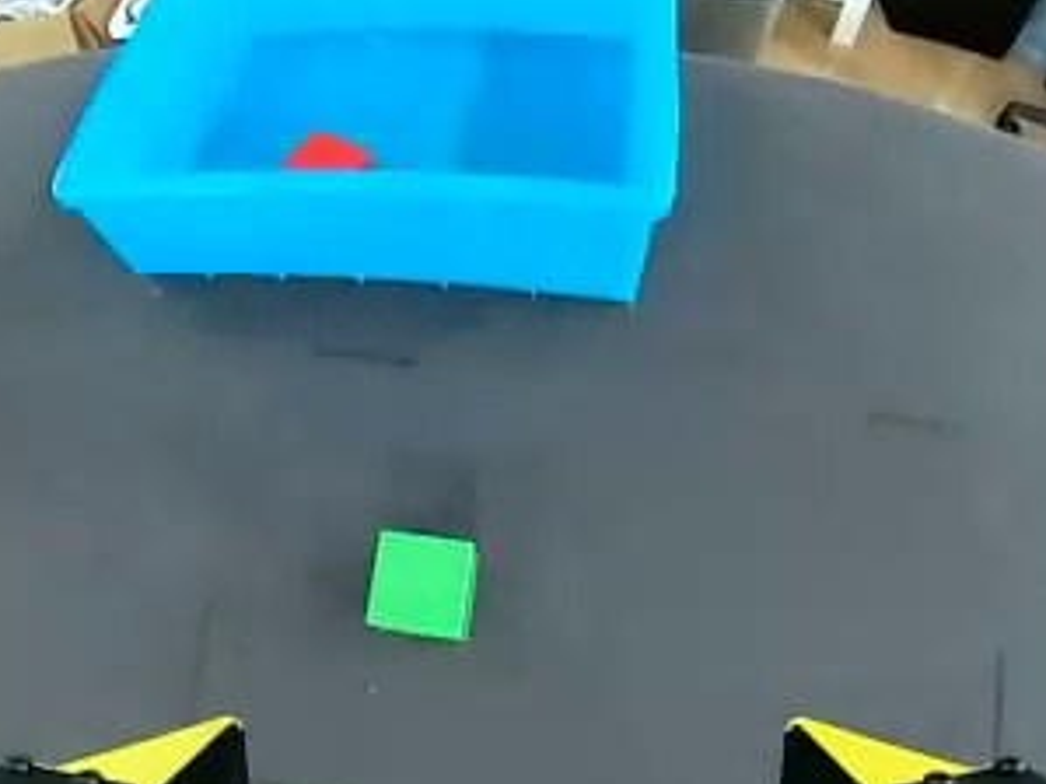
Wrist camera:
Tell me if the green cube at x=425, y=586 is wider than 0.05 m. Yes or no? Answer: no
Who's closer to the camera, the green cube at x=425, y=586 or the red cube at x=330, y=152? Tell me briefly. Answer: The nearer one is the green cube.
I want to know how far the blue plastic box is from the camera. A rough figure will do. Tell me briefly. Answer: Estimated at 0.21 m.
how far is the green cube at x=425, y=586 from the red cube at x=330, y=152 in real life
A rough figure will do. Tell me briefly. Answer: Somewhere around 0.17 m.
